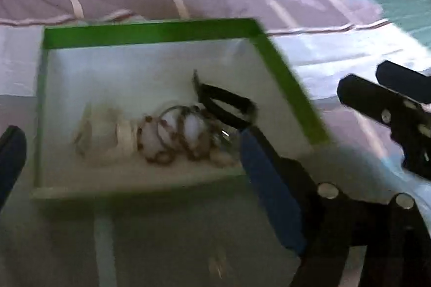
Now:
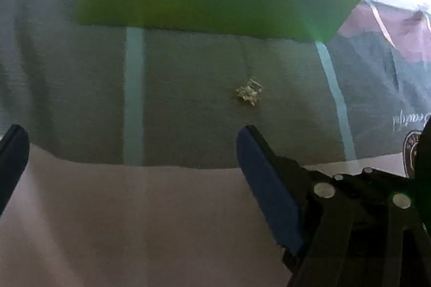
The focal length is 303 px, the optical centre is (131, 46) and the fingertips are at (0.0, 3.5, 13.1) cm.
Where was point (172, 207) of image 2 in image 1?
out of view
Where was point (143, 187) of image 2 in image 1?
out of view
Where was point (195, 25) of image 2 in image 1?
[159, 208]
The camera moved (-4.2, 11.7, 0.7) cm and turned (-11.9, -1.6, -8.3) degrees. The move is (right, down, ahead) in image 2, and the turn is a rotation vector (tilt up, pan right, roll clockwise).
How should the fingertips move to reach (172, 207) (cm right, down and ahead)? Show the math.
In image 1: out of view, so can't triangulate
Depth ≈ 17.9 cm
Right of the camera ≈ 2.7 cm
Down from the camera ≈ 10.7 cm
Offset = (right, down, depth) - fingertips = (2.7, 10.7, 17.9) - (0.0, 3.5, 13.1) = (2.7, 7.2, 4.8) cm
Between the fingers? no
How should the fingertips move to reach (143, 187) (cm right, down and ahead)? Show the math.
In image 1: out of view, so can't triangulate
Depth ≈ 18.6 cm
Right of the camera ≈ 0.8 cm
Down from the camera ≈ 9.4 cm
Offset = (right, down, depth) - fingertips = (0.8, 9.4, 18.6) - (0.0, 3.5, 13.1) = (0.8, 5.9, 5.5) cm
Between the fingers? no
